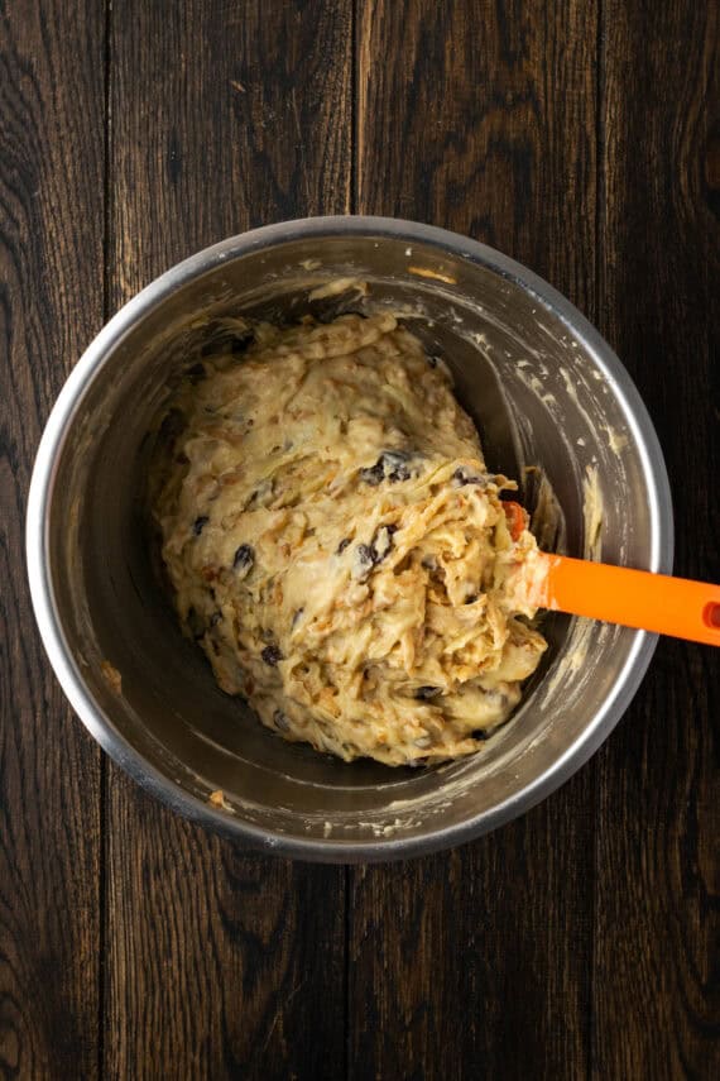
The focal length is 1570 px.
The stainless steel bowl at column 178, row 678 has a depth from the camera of 0.612 m.
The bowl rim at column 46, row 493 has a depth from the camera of 0.528 m.
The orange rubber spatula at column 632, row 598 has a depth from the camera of 0.540 m.
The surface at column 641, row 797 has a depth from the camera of 0.650 m.
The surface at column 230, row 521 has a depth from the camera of 0.592 m.
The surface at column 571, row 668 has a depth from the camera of 0.582 m.
